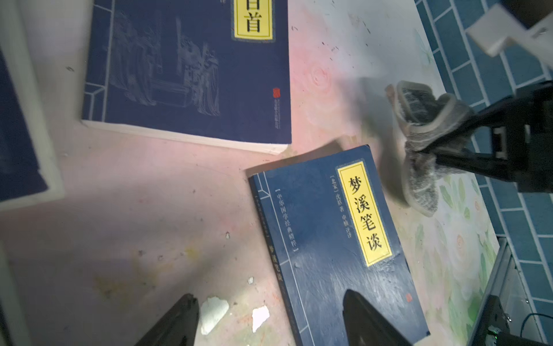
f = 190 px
### how much do we shift the wrist sideways to center the fingers on the book at (x=189, y=69)
left: 5.6 centimeters

### Tell me the distance from the viewpoint to the book at (x=189, y=69).
~13.3 centimeters

### how about the book at (x=189, y=69), up or down from the gripper axis in the gripper cam?
up

